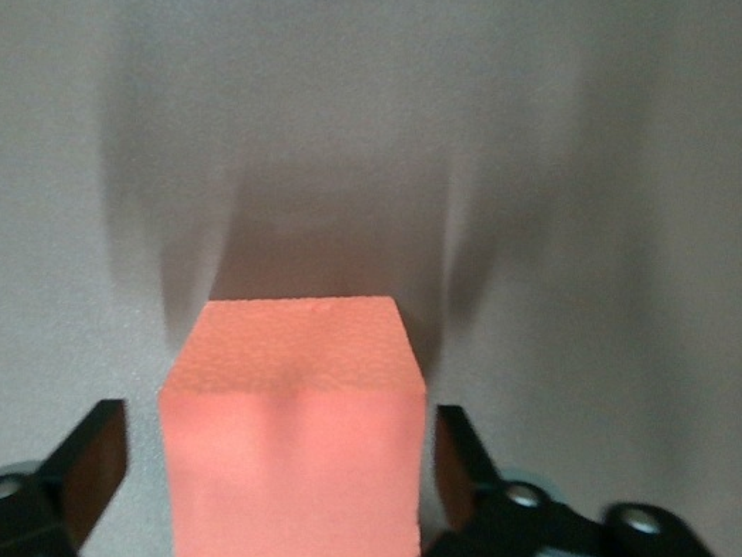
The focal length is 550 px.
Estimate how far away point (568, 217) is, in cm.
17.0
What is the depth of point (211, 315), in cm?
16.0
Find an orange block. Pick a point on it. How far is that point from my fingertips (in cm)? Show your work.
Where the fingertips would meet: at (281, 434), depth ≈ 16.4 cm
Orange block: at (290, 448), depth ≈ 12.0 cm
Ahead = object depth - fingertip depth = 12.0 - 16.4 = -4.4 cm
Right of the fingertips ≈ 0.5 cm
Down from the fingertips ≈ -1.4 cm
Distance = √(ahead² + right² + down²) = √((-4.4)² + 0.5² + (-1.4)²) = 4.6 cm
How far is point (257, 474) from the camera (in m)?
0.12
